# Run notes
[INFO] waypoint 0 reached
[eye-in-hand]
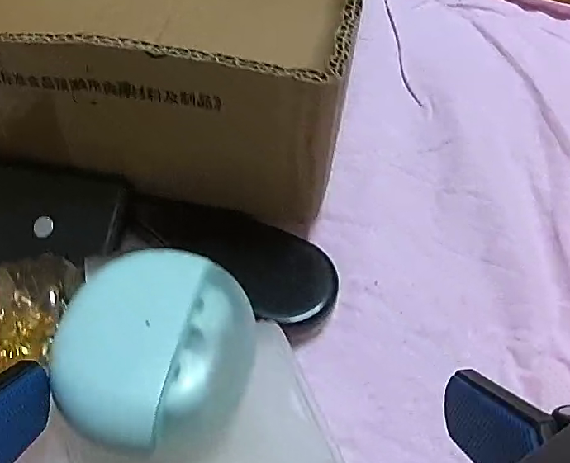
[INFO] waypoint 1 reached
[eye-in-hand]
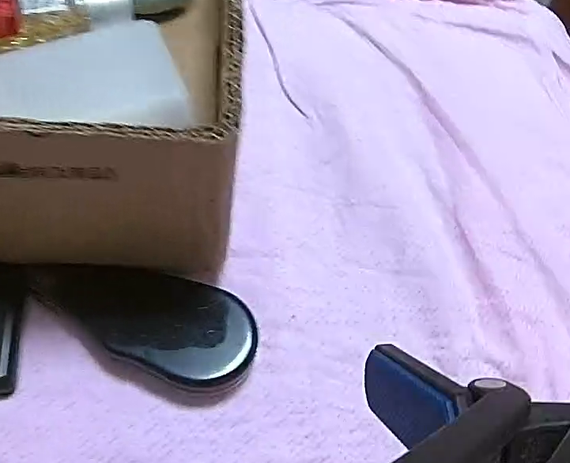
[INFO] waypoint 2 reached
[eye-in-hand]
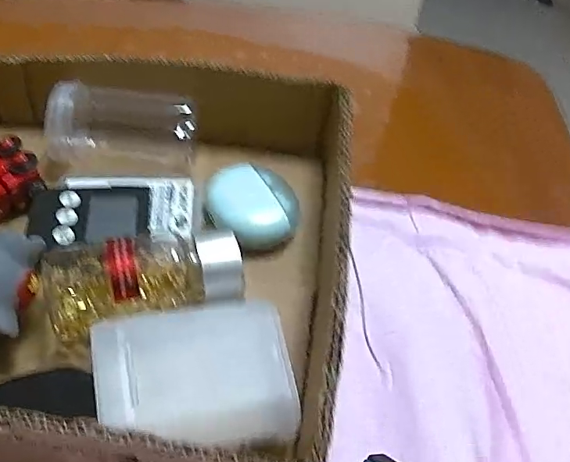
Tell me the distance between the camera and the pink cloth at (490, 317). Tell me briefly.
I'd say 33.3 cm.
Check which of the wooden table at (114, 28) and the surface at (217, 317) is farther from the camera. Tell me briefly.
It would be the wooden table at (114, 28).
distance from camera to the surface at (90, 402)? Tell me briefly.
Depth: 24.2 cm.
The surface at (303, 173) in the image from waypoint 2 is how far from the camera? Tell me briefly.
37.7 cm or so.
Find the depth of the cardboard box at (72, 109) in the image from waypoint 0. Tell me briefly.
Roughly 20.0 cm.
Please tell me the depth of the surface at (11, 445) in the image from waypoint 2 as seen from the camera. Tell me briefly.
19.8 cm, roughly.
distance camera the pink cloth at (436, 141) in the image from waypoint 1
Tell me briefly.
Around 27.7 cm.
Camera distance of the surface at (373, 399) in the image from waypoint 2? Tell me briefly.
It's roughly 29.0 cm from the lens.
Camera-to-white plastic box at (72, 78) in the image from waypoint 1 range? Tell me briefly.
19.4 cm, roughly.
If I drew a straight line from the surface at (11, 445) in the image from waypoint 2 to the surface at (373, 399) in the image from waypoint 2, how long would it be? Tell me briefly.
About 17.8 cm, straight-line.
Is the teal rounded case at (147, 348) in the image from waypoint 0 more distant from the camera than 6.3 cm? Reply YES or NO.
YES
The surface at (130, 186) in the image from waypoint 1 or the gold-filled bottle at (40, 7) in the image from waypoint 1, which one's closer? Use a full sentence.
The surface at (130, 186) in the image from waypoint 1 is in front.
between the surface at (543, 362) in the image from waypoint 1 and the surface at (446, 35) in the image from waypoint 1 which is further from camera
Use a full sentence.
The surface at (446, 35) in the image from waypoint 1 is deeper.
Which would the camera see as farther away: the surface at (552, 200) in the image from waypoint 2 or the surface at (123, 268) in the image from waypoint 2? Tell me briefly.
That's the surface at (552, 200) in the image from waypoint 2.
